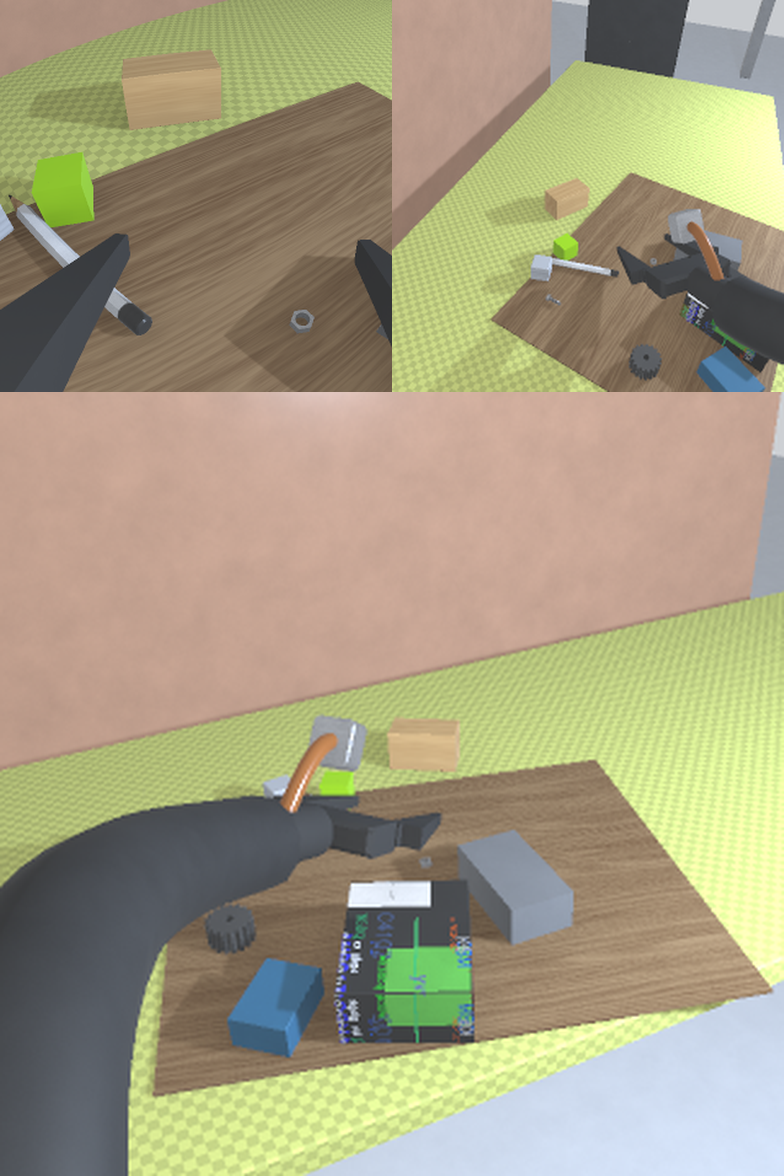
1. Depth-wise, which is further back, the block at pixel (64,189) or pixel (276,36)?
Pixel (276,36).
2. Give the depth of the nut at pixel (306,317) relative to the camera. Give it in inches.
6.1 inches.
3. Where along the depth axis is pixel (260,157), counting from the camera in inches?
9.6 inches.
